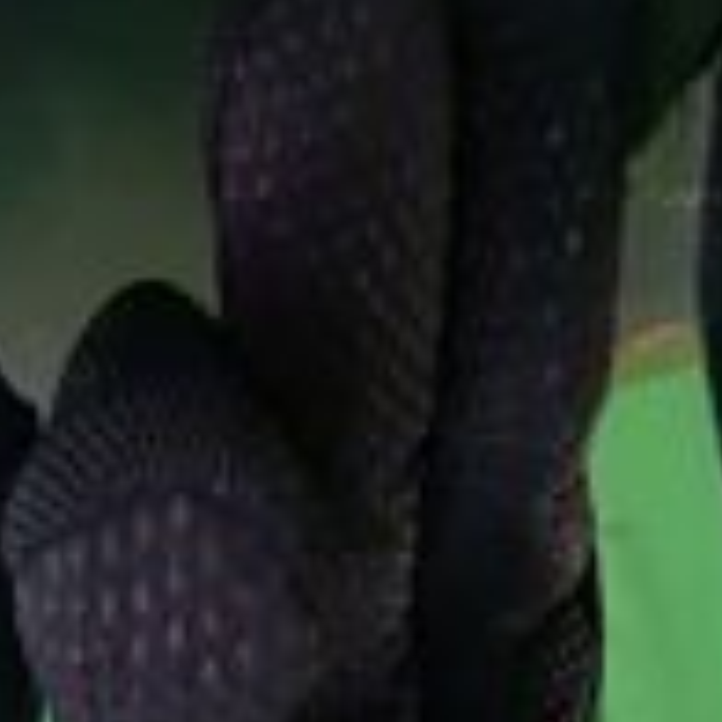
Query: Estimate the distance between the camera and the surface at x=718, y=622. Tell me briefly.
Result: 1.38 m.
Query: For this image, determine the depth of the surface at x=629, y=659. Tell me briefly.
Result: Maybe 1.33 m.
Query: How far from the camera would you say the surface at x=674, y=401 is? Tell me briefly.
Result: Depth: 1.41 m.
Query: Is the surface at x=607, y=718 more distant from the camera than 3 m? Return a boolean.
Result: False
